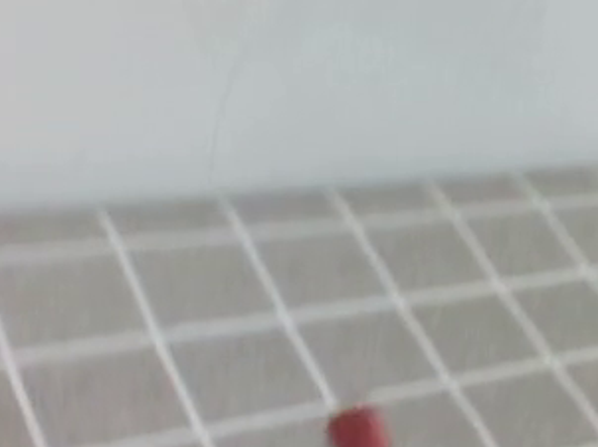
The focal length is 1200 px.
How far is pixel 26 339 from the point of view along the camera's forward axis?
401mm

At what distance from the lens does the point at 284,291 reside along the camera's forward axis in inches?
17.85

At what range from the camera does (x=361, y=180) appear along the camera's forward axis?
51.8cm

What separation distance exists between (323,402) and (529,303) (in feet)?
0.386

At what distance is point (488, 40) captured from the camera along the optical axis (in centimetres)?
48.4

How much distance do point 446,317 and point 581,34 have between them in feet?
0.454

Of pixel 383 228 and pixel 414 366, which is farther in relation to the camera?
pixel 383 228

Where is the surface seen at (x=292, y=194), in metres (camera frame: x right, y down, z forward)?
(-0.003, -0.012, 0.501)

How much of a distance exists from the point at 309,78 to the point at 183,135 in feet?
0.173

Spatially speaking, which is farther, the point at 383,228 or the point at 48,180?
the point at 383,228

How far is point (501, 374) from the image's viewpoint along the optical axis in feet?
1.481

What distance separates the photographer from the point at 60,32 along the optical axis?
399 millimetres

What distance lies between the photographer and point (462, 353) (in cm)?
45.4

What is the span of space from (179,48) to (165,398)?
0.122 metres

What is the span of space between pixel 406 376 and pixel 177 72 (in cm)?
13.8

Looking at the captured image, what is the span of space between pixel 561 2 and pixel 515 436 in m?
0.180

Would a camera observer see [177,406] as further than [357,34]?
No

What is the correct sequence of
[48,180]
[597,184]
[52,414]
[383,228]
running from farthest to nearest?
[597,184] > [383,228] > [48,180] > [52,414]

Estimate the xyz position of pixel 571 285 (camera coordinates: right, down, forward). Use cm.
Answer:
(11.6, 2.7, 50.7)

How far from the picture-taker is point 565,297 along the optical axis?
0.500 metres

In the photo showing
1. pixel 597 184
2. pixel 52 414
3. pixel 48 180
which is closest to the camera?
pixel 52 414

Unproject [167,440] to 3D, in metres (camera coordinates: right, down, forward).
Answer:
(-0.042, 0.070, 0.384)

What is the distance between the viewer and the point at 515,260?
51.0 centimetres
